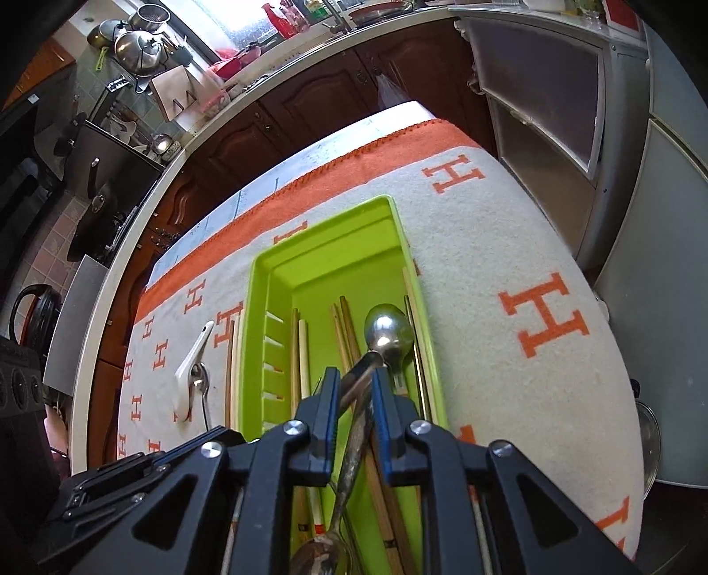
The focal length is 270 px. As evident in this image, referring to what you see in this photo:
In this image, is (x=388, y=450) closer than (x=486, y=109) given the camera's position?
Yes

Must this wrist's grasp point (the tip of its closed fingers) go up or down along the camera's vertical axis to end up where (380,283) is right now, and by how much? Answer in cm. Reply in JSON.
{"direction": "up", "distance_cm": 5.2}

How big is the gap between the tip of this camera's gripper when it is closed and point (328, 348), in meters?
0.07

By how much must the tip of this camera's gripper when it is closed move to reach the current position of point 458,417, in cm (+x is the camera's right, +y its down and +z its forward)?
(5.6, 2.6, 0.5)

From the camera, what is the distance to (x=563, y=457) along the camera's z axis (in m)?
0.09

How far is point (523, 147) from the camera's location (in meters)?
0.63

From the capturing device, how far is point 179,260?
0.45 m

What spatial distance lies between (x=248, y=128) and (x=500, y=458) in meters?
1.06

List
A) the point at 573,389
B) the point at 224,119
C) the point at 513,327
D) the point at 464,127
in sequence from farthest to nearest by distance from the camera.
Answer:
the point at 464,127 > the point at 224,119 > the point at 513,327 > the point at 573,389

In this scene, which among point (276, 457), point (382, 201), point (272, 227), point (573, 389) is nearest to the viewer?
point (276, 457)

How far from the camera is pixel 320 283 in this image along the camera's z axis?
0.728 ft

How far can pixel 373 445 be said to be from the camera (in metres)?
0.14

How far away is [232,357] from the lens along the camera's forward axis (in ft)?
0.77

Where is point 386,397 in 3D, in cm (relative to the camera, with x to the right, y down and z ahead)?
(1.2, 3.5, 9.7)

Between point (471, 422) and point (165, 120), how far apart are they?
4.354 feet

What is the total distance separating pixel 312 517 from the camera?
13.5 cm

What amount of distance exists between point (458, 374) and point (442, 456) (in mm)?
87

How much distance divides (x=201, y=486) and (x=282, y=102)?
1.00 meters

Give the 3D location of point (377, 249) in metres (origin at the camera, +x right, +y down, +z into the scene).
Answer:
(0.018, -0.042, 0.204)

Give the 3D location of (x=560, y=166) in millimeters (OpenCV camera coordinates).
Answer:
(522, -351, 468)

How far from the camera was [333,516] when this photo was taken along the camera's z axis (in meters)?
0.12

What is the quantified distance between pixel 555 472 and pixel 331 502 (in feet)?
0.44

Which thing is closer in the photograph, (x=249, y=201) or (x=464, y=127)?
(x=249, y=201)

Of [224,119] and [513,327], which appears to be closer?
[513,327]

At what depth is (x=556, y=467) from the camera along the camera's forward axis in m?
0.09

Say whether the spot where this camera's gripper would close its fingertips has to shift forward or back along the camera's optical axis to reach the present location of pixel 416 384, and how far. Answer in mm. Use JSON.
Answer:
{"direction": "forward", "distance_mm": 21}

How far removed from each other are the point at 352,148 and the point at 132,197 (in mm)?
1033
